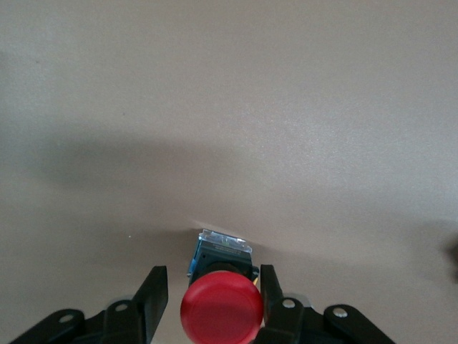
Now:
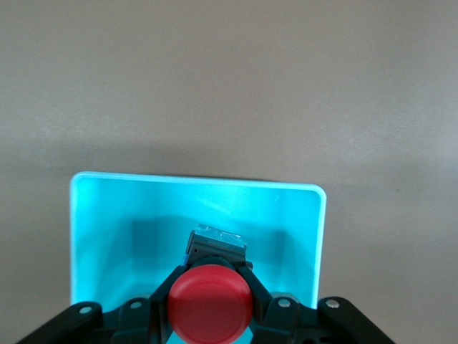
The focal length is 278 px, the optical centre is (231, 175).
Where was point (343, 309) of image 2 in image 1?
on the gripper
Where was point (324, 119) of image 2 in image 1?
out of view
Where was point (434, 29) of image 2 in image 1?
out of view
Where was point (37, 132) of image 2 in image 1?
out of view
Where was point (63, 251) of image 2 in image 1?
out of view
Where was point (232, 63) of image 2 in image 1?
out of view
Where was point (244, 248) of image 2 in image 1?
moved
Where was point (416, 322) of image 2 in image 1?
[68, 236]
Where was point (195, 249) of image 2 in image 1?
moved
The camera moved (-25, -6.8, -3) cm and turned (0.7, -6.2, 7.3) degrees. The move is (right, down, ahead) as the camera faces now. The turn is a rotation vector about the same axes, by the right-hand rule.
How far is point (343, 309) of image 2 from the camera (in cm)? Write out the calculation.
Match in image 1: it moves with the camera, so can't triangulate
Depth ≈ 9.9 cm
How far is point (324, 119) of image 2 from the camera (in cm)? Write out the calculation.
Match in image 1: out of view, so can't triangulate
Depth ≈ 22.1 cm
